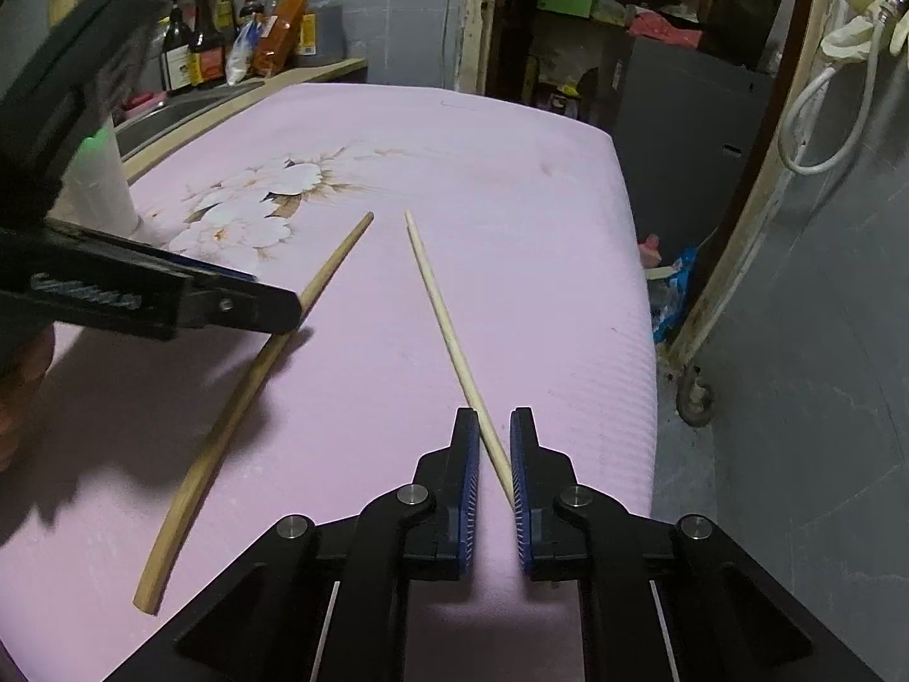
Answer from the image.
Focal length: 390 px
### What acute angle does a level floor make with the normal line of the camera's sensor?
50 deg.

